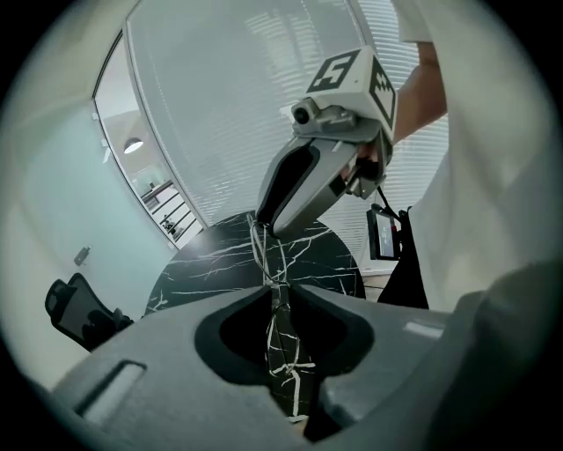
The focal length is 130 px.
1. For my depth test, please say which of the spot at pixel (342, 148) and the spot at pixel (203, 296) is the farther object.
spot at pixel (203, 296)
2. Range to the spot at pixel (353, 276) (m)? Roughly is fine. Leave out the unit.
0.30
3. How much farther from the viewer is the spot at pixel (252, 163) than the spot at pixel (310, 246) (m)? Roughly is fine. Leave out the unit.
0.17
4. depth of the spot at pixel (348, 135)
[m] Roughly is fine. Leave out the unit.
0.09
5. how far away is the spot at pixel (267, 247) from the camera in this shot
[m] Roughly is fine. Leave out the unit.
0.46
